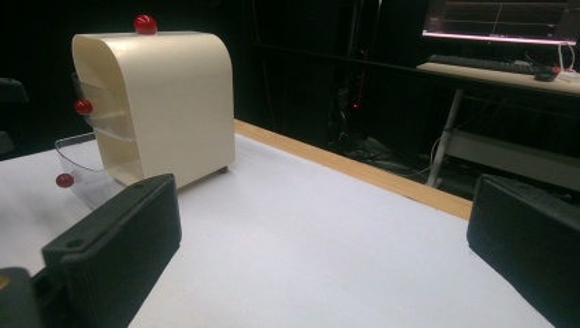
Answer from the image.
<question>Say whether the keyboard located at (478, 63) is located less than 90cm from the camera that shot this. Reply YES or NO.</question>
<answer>NO</answer>
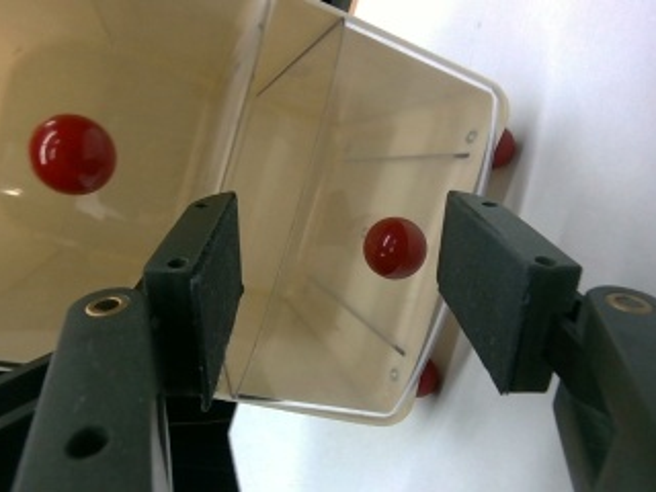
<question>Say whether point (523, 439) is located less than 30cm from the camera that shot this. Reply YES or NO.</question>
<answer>YES</answer>
